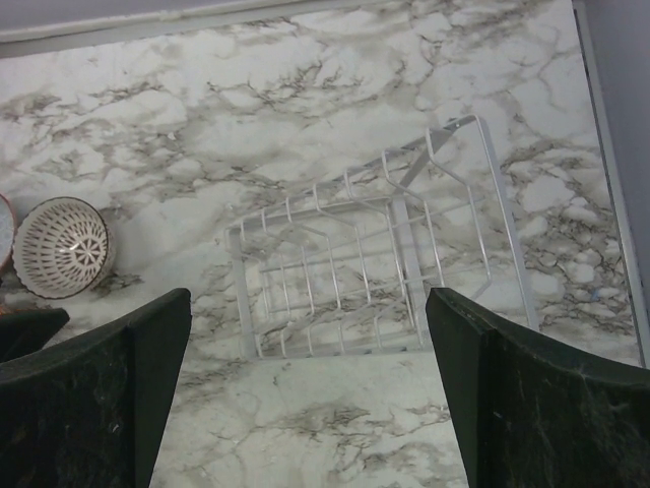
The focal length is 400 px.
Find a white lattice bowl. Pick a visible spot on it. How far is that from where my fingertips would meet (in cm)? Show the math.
Where the fingertips would meet: at (308, 295), depth: about 14.9 cm
White lattice bowl: at (64, 248), depth: about 48.3 cm
Forward = object depth - fingertip depth = 48.3 - 14.9 = 33.4 cm
Right of the fingertips: about -31.4 cm
Down from the fingertips: about -1.5 cm
Distance = sqrt(forward^2 + right^2 + down^2) = sqrt(33.4^2 + (-31.4)^2 + (-1.5)^2) = 45.9 cm
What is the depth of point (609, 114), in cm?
46.1
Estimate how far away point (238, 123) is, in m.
0.501
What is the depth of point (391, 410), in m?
0.438
